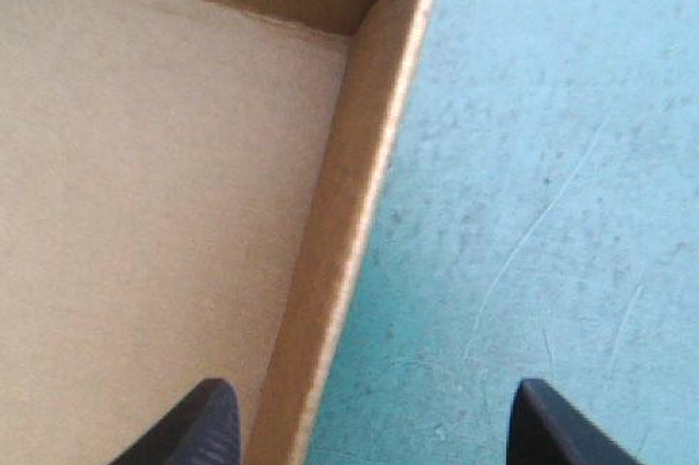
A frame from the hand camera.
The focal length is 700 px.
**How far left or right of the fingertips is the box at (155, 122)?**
Left 2.6 inches.

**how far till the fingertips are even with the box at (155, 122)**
Approximately 4.7 inches.

